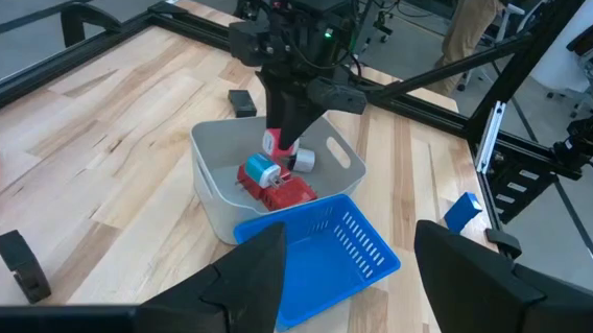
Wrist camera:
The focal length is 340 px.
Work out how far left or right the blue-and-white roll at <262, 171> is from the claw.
Left: 3.4 inches
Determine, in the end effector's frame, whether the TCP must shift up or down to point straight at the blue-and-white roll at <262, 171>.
Down
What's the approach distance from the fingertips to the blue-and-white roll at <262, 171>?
11.6 inches
